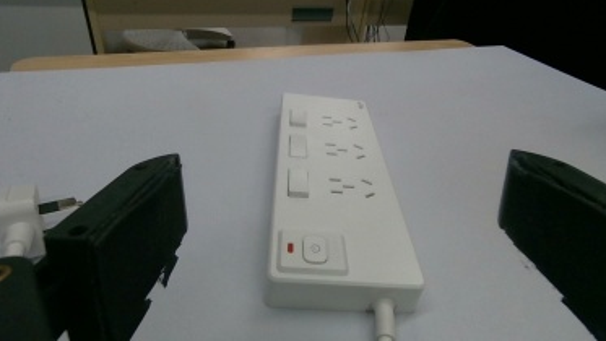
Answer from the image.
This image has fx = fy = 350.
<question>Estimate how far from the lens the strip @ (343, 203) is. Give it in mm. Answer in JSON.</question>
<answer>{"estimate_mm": 235}</answer>
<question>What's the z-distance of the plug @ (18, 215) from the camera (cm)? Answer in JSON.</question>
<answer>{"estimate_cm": 18.3}</answer>
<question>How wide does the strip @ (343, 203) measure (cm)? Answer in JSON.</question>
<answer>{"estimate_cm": 8.4}</answer>
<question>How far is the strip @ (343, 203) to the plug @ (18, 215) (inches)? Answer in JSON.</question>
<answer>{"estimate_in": 7.2}</answer>
